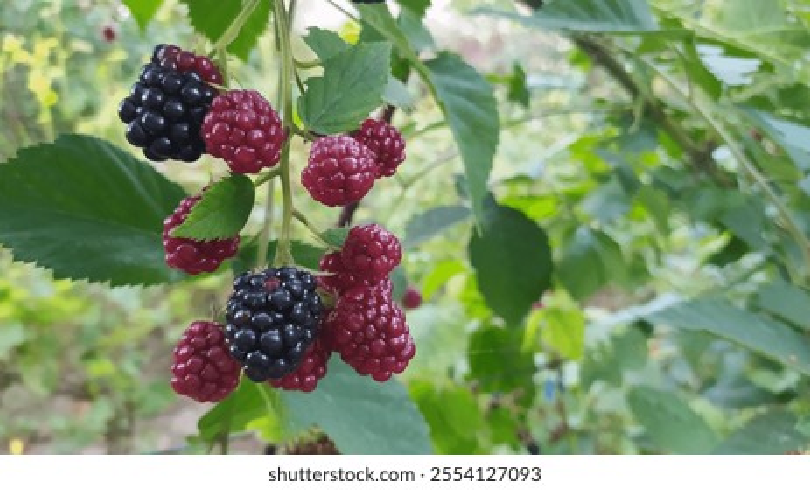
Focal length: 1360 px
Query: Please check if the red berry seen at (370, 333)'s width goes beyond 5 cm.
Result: nope
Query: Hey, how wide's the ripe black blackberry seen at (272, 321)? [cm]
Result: Close to 1.9 cm.
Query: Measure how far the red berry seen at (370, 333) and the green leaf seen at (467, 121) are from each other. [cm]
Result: Estimated: 7.6 cm.
